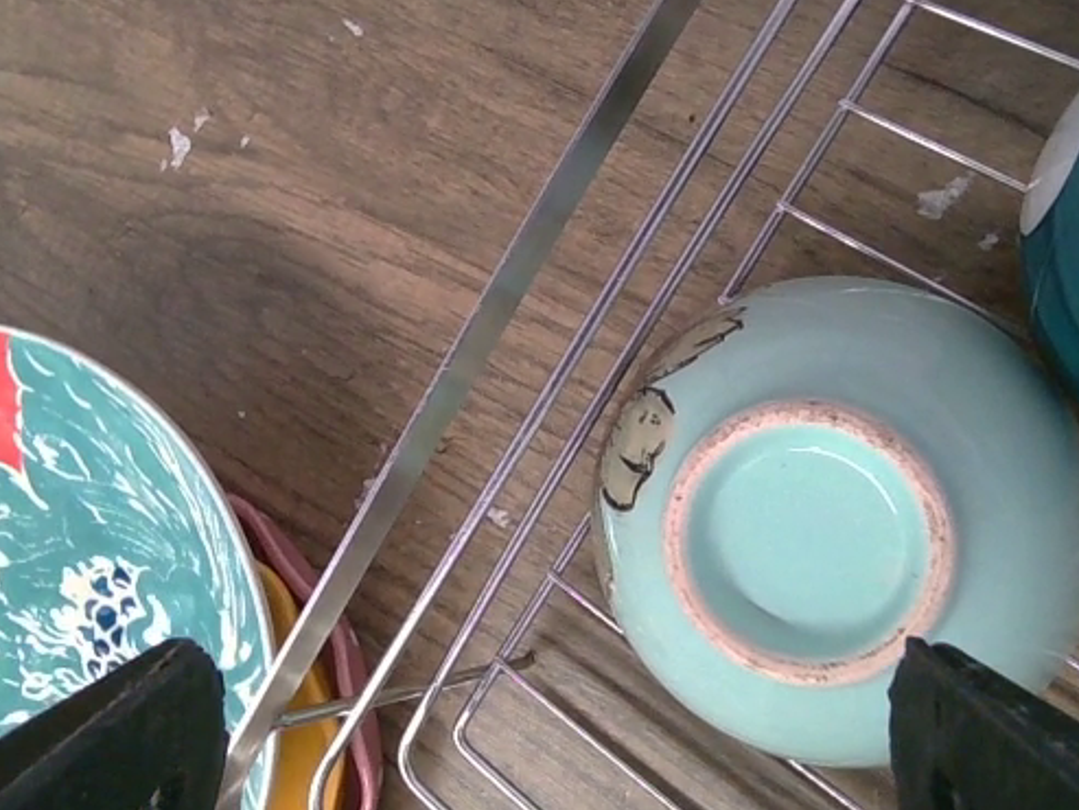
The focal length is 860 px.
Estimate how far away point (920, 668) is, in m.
0.088
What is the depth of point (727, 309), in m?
0.201
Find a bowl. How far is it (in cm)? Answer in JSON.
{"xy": [845, 473], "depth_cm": 15.6}
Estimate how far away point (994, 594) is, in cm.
15.6
